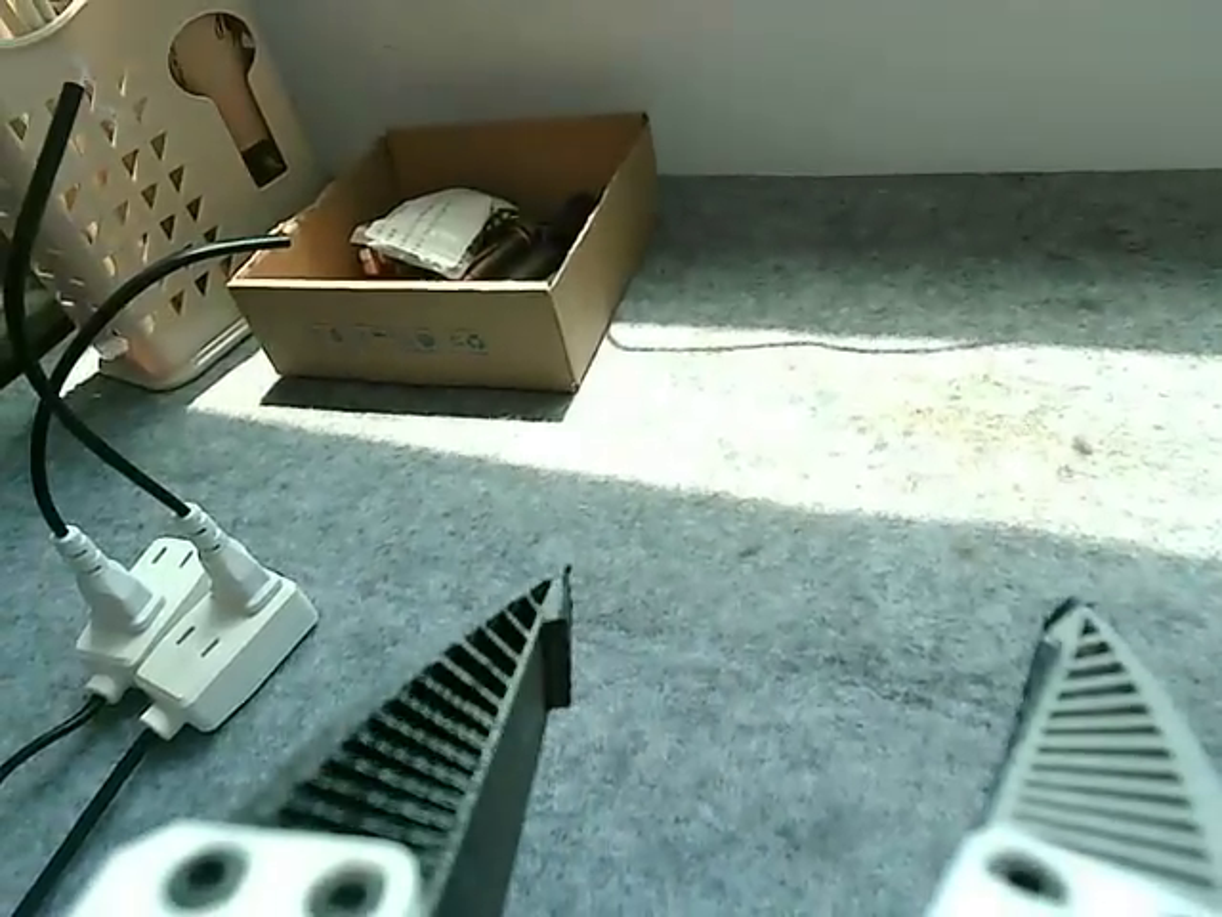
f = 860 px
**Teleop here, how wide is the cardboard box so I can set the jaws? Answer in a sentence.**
Measured across, the cardboard box comes to 16.8 cm.

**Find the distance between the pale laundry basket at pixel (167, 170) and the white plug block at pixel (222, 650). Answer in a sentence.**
The estimated distance from the white plug block at pixel (222, 650) to the pale laundry basket at pixel (167, 170) is 22.4 cm.

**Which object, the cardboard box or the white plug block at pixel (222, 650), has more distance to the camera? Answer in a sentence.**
For the cardboard box versus the white plug block at pixel (222, 650), the deeper object is the cardboard box.

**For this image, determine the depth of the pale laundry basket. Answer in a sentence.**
The pale laundry basket lies at roughly 36.9 cm from the camera.

